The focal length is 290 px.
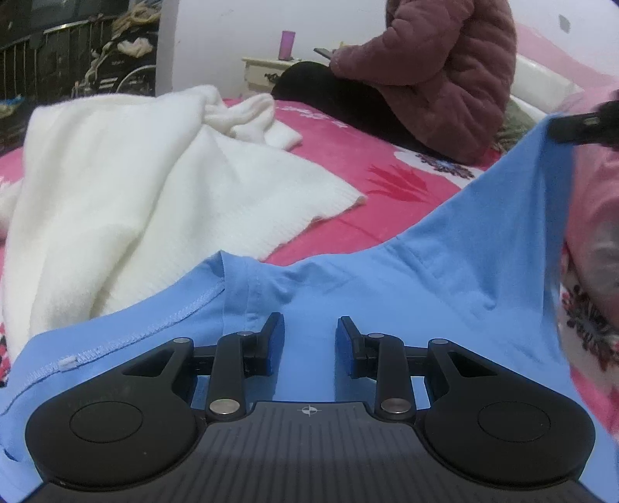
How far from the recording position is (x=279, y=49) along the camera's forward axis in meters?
1.091

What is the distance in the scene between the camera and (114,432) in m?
0.043

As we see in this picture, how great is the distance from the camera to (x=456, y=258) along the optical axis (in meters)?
0.198

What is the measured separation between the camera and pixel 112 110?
212 mm

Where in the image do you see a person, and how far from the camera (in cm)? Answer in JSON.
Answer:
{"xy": [437, 70], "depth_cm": 41.3}

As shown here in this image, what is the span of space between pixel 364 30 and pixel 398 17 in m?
0.971

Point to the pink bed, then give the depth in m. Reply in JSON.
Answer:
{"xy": [348, 163], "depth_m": 0.374}

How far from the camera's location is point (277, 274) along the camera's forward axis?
0.543 feet

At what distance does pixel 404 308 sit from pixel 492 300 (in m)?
0.079

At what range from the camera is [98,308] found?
0.127m

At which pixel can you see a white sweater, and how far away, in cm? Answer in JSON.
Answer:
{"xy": [135, 186], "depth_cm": 17.9}

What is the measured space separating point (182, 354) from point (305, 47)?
1.421 metres

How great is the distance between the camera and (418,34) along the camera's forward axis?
1.172 feet

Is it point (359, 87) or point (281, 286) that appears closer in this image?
point (281, 286)

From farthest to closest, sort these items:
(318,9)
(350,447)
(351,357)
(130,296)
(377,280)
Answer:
1. (318,9)
2. (377,280)
3. (130,296)
4. (351,357)
5. (350,447)

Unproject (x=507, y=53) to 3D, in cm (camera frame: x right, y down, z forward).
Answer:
(39.1, -39.9, 36.9)

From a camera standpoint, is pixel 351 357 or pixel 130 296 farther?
pixel 130 296

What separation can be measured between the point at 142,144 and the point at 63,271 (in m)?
0.128

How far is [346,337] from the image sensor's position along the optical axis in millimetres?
116

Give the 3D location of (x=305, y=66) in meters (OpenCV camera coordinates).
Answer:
(-0.015, -0.472, 0.617)
